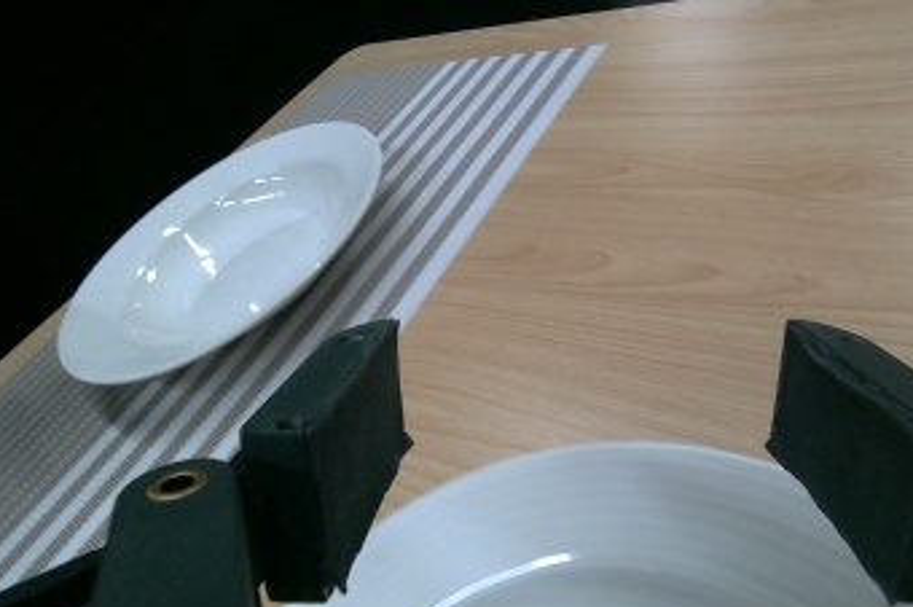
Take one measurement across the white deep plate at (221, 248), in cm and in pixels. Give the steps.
Actual size: about 20.7 cm
Edge pixels: (65, 366), (378, 143)
Apparent size = sqrt((378 - 65)^2 + (366 - 143)^2) = 384 px
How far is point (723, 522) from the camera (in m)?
0.128
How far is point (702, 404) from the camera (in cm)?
19.9
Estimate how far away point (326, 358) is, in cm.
8.6
